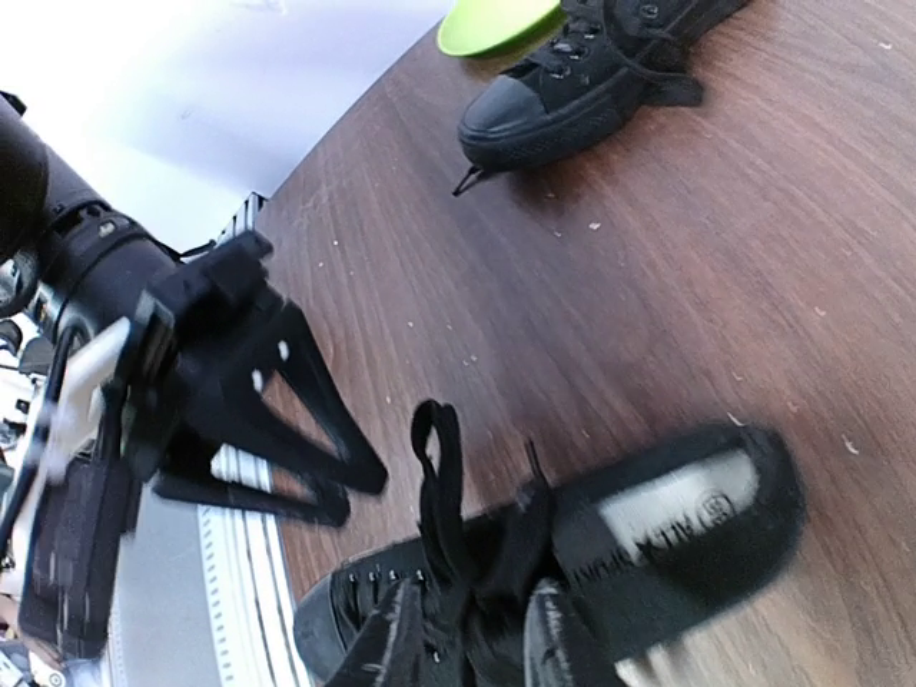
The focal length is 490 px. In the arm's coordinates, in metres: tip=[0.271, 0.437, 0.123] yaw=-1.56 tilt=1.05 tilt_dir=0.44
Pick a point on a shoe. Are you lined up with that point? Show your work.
Shoe: at (663, 537)
Spot straight below the gripper: (587, 589)
Error right in the picture ≈ 0.026 m
Error up in the picture ≈ 0.013 m
Picture right, in the arm's axes = (cos(yaw), sin(yaw)) = (cos(-1.56), sin(-1.56)) = (0.011, -1.000)
Picture up, in the arm's axes = (-sin(yaw), cos(yaw)) = (1.000, 0.011)
Move = error right × picture right + error up × picture up = 0.026 × (0.011, -1.000) + 0.013 × (1.000, 0.011) = (0.013, -0.026) m
Target = tip + move = (0.271, 0.437) + (0.013, -0.026) = (0.284, 0.411) m
Distance to move = √(0.013² + (-0.026)²) = 0.029 m
Lined up (within 0.02 m)? 0.029 ≥ 0.02, so no
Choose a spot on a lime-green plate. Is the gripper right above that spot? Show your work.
Lime-green plate: at (475, 27)
Spot straight below the gripper: (587, 589)
Error right in the picture ≈ -0.044 m
Error up in the picture ≈ 0.432 m
Picture right, in the arm's axes = (cos(yaw), sin(yaw)) = (cos(-1.56), sin(-1.56)) = (0.011, -1.000)
Picture up, in the arm's axes = (-sin(yaw), cos(yaw)) = (1.000, 0.011)
Move = error right × picture right + error up × picture up = -0.044 × (0.011, -1.000) + 0.432 × (1.000, 0.011) = (0.432, 0.049) m
Target = tip + move = (0.271, 0.437) + (0.432, 0.049) = (0.703, 0.486) m
Distance to move = √(0.432² + 0.049²) = 0.435 m
Lined up (within 0.02 m)? 0.435 ≥ 0.02, so no
